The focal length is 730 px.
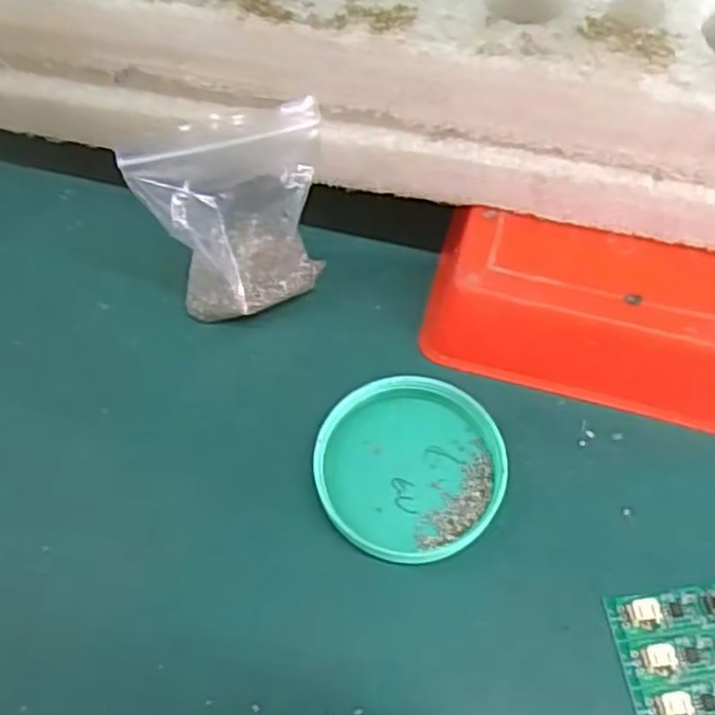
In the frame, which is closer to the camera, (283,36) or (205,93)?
(283,36)

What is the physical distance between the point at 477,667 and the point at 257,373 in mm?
135

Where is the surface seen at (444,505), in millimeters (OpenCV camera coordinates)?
(31, 53, 260)

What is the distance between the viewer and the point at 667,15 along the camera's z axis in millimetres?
233

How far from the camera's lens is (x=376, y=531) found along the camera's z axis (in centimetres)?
25.5

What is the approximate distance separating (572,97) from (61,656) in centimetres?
24.4

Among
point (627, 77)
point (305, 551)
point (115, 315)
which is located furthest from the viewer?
point (115, 315)

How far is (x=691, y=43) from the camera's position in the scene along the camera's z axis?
0.750ft

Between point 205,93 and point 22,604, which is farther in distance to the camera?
point 205,93

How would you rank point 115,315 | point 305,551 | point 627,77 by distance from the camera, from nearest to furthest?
point 627,77 → point 305,551 → point 115,315

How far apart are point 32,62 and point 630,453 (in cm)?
27.6

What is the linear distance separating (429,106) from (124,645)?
0.21 m

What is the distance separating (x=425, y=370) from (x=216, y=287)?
9.0 cm

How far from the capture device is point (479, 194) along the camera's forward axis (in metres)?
0.28

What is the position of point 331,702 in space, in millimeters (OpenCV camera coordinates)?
(-8, 108, 229)

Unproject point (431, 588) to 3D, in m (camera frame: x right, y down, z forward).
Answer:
(0.025, 0.078, 0.245)

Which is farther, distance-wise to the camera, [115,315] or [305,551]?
[115,315]

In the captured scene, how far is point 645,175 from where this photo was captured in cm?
24.9

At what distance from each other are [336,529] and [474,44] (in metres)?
0.17

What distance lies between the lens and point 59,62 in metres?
0.28

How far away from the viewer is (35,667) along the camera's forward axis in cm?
23.6

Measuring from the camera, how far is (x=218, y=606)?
0.25 m

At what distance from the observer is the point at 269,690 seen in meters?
0.23
